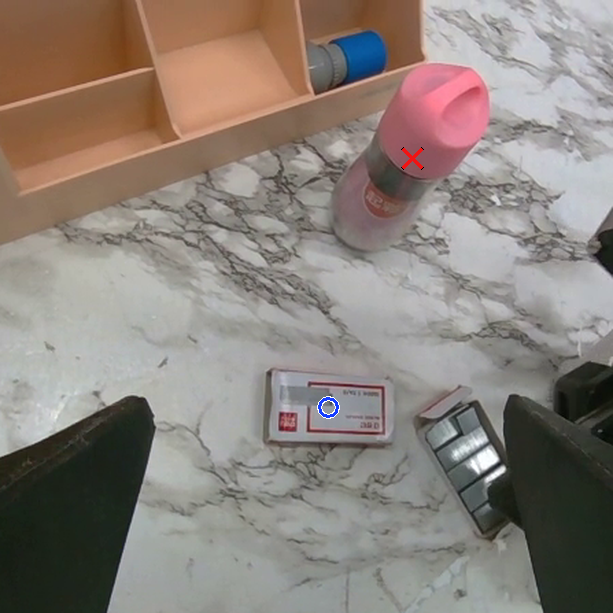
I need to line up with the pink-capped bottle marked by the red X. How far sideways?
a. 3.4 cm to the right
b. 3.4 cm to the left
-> a.
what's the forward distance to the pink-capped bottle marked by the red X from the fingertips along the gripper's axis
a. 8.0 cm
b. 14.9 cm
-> b.
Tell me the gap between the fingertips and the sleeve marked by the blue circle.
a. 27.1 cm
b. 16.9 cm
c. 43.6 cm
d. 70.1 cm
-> b.
